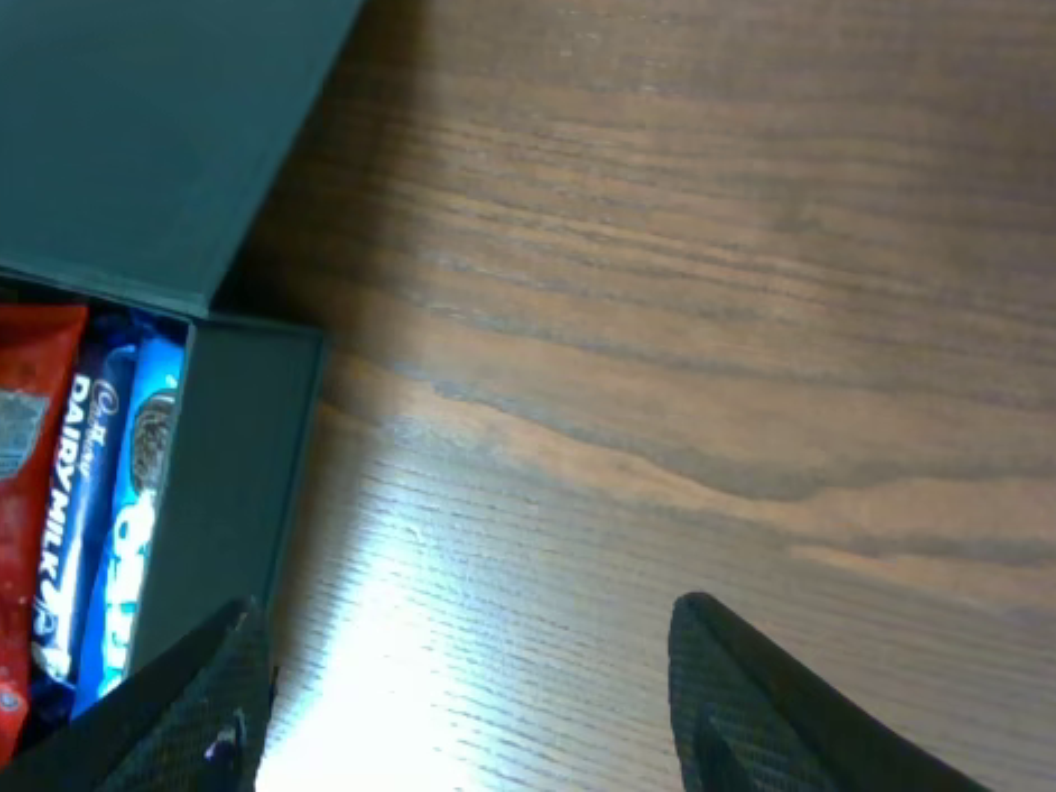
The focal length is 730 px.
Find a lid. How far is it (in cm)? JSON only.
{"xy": [41, 129], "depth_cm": 21.6}
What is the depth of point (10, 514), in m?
0.244
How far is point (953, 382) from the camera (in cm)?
21.8
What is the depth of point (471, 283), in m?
0.251
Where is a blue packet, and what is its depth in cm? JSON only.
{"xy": [99, 391], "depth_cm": 24.4}
